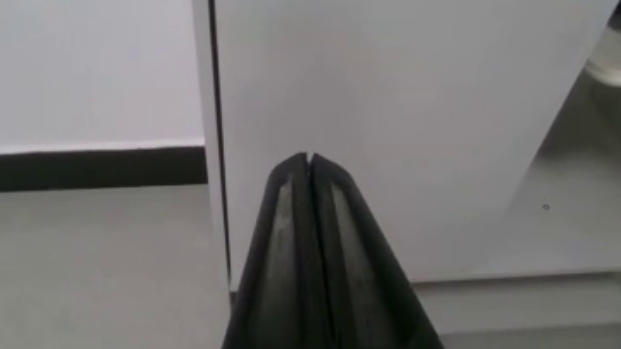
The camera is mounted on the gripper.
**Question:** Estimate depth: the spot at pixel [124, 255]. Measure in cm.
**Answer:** ~61.9 cm

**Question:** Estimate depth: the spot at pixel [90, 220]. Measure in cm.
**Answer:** ~64.3 cm

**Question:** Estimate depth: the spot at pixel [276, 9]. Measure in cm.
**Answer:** ~28.1 cm

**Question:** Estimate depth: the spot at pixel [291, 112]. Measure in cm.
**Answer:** ~33.3 cm

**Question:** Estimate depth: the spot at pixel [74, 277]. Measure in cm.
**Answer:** ~59.7 cm

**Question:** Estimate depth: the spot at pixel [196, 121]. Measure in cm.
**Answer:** ~62.6 cm

